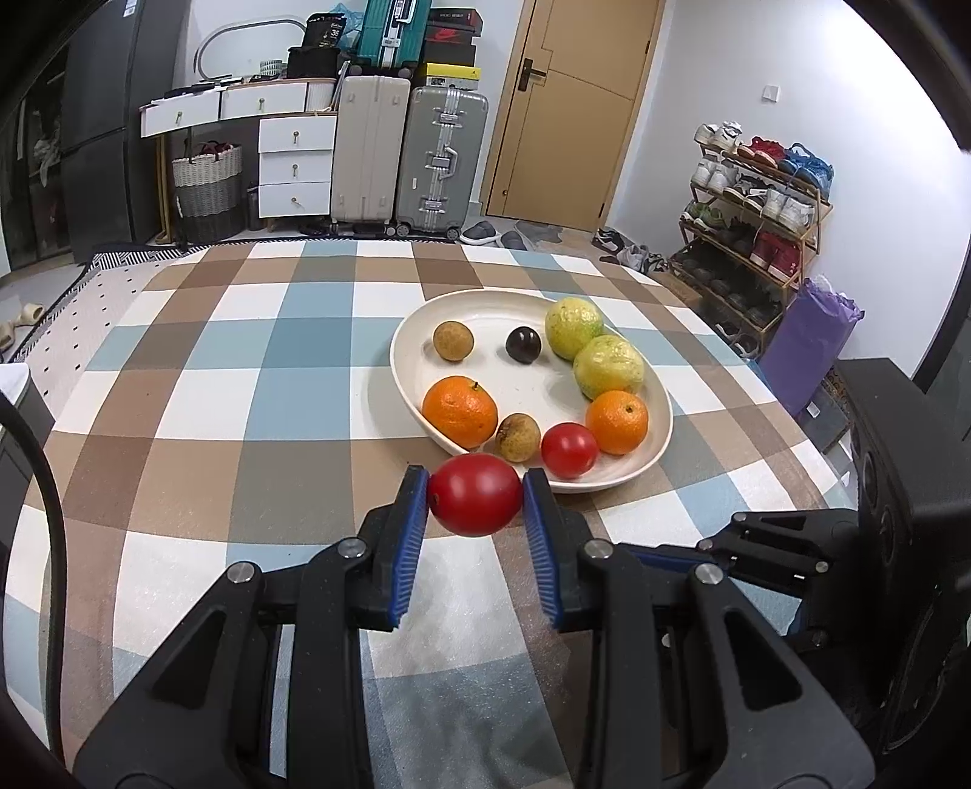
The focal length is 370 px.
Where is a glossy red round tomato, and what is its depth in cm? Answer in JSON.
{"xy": [477, 507], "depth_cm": 11.4}
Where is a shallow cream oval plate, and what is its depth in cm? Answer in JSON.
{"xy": [607, 484], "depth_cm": 18.8}
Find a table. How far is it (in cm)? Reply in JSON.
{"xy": [243, 389], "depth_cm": 22.3}
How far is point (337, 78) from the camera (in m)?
1.19
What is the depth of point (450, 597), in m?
0.15
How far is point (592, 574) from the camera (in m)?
0.07
